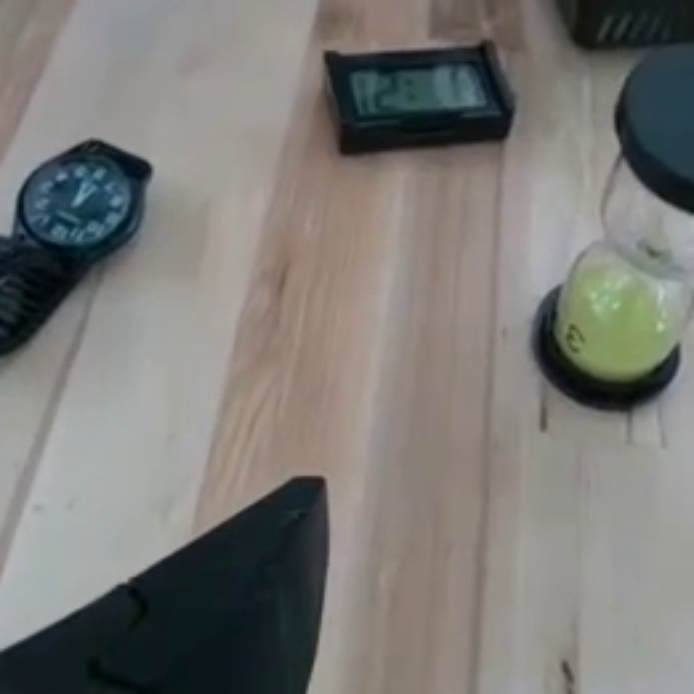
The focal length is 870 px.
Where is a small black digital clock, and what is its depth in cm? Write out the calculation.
Location: (413, 99)
Edges: (330, 103), (510, 93)
Span in pixels = √((510 - 330)² + (103 - 93)²) = 180 px
Physical span ≈ 6.3 cm
Distance = focal length × physical span / span in pixels = 870 × 6.3 / 180 = 30.4 cm
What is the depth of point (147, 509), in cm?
23.0
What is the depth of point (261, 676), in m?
0.08
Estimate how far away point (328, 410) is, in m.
0.25
